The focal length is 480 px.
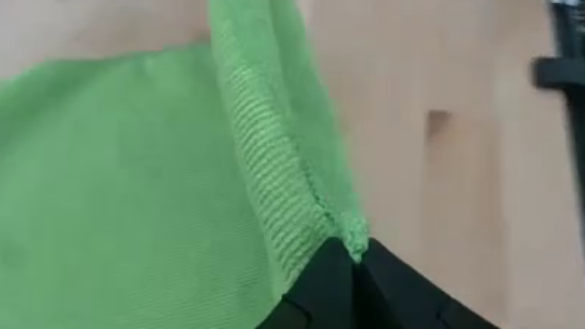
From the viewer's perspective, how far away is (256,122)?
15.2cm

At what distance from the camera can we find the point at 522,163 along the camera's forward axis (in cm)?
29.0

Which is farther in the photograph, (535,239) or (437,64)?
(437,64)

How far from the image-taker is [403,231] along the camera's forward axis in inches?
10.38

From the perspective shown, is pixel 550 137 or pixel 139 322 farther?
pixel 550 137

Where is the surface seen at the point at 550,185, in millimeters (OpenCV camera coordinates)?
(155, 13, 281)

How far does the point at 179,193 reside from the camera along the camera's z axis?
26.8 centimetres

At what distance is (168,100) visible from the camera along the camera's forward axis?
0.30 meters

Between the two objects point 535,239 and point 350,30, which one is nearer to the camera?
point 535,239

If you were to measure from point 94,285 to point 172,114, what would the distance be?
0.11m

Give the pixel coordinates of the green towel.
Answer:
[332, 230]

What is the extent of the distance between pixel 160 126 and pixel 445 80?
0.19 metres

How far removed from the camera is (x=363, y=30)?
36.4 centimetres

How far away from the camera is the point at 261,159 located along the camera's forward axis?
145 millimetres

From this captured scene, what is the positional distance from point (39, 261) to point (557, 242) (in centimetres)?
27.9

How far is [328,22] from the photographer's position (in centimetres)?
36.8

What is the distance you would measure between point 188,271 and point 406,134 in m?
0.16

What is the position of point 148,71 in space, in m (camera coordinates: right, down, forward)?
(-0.093, -0.060, 0.317)
